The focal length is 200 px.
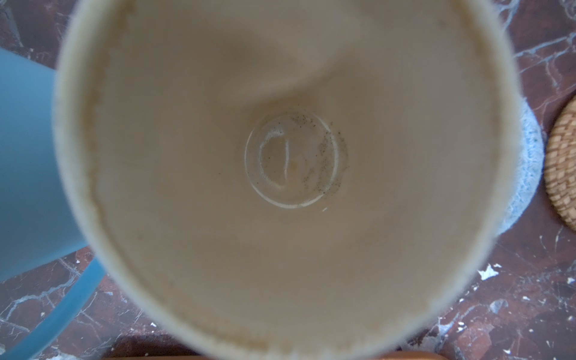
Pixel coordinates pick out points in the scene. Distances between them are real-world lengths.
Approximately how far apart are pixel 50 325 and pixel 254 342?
11.9 centimetres

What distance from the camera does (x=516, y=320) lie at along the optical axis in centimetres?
14.1

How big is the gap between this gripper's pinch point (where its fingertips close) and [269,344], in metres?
0.057

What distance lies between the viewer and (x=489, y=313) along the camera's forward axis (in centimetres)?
14.2

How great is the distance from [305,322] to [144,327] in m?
0.192

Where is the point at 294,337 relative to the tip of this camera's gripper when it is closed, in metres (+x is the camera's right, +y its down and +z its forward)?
(0.002, -0.020, -0.052)

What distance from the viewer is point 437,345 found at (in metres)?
0.147

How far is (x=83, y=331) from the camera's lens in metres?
0.172

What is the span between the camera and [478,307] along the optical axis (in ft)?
0.468

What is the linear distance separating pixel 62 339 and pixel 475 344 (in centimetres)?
33.0

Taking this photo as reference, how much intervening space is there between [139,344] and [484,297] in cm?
26.8

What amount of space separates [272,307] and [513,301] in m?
0.192

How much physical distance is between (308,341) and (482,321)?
0.589ft

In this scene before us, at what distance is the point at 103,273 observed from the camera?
0.115 metres

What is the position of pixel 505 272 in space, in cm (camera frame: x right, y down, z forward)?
(15.1, 6.0, 14.0)

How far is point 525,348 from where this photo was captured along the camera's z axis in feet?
0.464

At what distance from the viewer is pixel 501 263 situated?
13.9 centimetres

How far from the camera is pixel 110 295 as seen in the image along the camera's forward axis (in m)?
0.168

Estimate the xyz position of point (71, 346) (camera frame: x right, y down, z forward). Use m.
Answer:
(-0.186, 0.135, 0.174)

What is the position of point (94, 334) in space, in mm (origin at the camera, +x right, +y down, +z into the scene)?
(-164, 123, 171)
